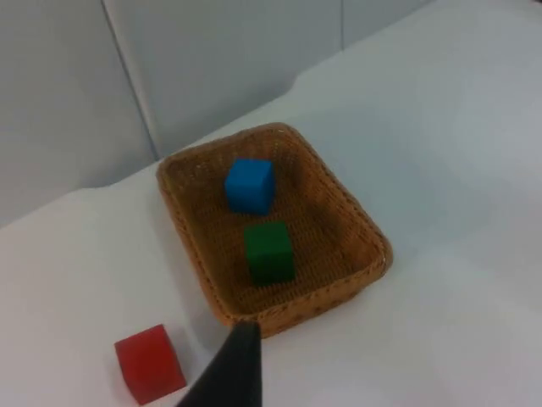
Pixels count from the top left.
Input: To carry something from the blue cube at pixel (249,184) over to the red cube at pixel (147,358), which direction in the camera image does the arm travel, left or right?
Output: left
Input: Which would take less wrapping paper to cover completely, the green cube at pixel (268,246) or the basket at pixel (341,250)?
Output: the green cube
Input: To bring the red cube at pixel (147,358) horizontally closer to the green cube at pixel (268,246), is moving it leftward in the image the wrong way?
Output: yes
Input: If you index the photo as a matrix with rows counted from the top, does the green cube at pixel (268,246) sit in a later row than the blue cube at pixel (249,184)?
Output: yes
